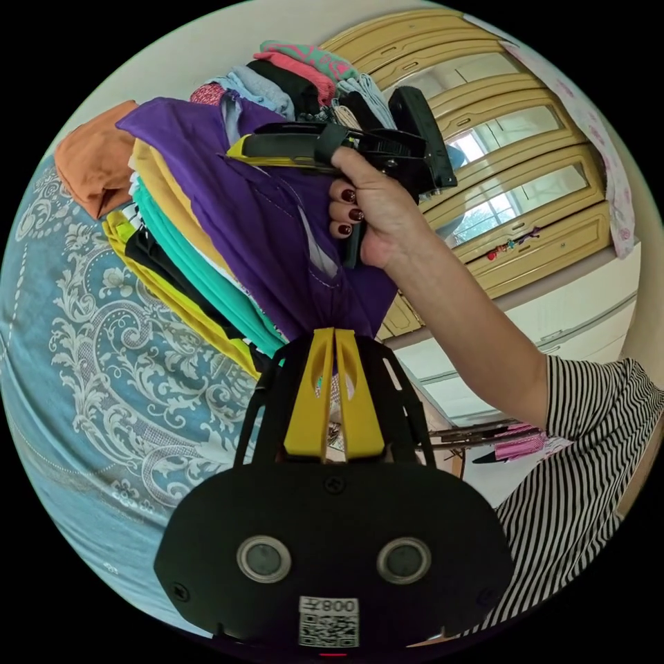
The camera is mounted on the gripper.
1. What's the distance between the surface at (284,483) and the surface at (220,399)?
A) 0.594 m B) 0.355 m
B) 0.355 m
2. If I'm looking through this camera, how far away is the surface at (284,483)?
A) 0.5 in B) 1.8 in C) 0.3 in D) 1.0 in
B) 1.8 in
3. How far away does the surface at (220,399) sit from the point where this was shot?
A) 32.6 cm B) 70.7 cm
A) 32.6 cm
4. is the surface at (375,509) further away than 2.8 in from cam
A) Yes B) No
B) No
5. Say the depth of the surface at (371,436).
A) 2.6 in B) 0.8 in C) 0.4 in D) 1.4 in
A) 2.6 in
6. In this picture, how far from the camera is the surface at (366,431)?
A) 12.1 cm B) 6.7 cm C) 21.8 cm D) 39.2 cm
B) 6.7 cm
